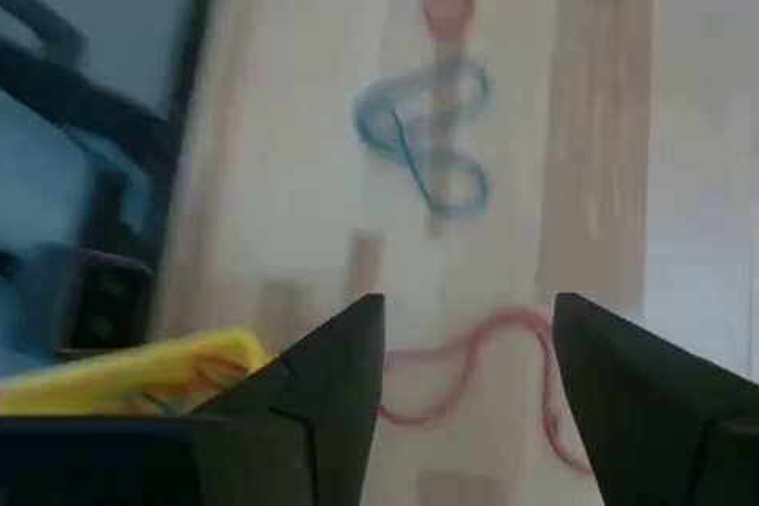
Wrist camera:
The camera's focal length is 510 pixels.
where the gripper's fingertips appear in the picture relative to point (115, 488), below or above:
above
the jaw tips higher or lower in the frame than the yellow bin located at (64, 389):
higher
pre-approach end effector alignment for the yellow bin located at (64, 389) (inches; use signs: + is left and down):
+6, +3
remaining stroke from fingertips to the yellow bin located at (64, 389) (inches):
3
